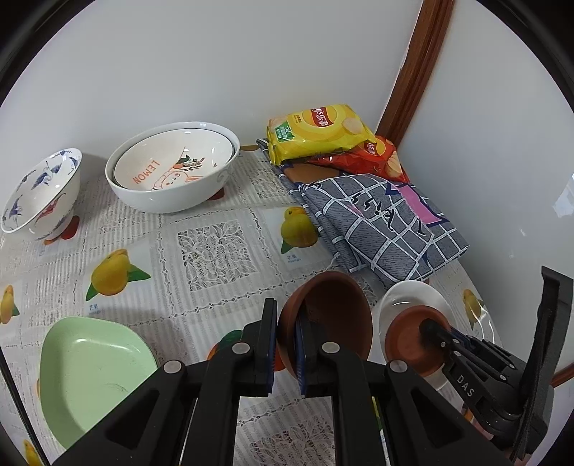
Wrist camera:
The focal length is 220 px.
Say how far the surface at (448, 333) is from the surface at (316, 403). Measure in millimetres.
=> I'd say 140 millimetres.
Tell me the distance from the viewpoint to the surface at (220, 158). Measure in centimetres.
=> The depth is 30.4 centimetres.
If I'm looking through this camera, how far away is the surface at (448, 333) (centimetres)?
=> Around 14.8 centimetres.
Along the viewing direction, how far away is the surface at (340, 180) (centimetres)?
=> 30.7 centimetres, roughly.
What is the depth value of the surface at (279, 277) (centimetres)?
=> Approximately 24.5 centimetres.
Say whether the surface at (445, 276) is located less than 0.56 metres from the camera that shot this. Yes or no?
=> Yes.
